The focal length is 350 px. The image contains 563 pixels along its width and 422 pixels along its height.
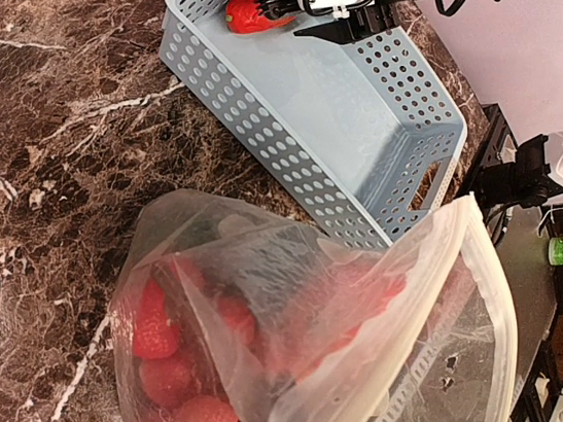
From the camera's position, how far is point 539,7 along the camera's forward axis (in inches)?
16.58

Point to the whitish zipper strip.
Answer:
(498, 306)

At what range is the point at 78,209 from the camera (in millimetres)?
245

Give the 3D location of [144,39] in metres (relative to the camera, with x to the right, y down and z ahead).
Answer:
(-0.125, -0.157, 0.281)

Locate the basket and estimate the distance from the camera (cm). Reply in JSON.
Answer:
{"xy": [357, 116], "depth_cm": 39.2}

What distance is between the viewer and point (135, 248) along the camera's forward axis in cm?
25.4

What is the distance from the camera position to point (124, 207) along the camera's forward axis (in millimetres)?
263

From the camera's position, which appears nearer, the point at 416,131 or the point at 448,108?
the point at 448,108

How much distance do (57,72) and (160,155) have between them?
0.119 metres

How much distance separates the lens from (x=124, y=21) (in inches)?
10.70

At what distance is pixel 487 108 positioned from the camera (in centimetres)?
61.7

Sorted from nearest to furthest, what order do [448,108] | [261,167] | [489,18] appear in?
[261,167] < [448,108] < [489,18]

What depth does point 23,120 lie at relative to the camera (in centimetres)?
22.5

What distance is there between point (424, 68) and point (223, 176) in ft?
0.820

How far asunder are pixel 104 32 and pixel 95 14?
22 mm

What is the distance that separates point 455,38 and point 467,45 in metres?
0.028

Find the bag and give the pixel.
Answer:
(285, 332)

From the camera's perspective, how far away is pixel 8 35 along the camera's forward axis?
0.216m

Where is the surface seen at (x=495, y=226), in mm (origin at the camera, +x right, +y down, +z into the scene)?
(358, 29, 517)

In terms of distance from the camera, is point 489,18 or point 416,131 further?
point 489,18
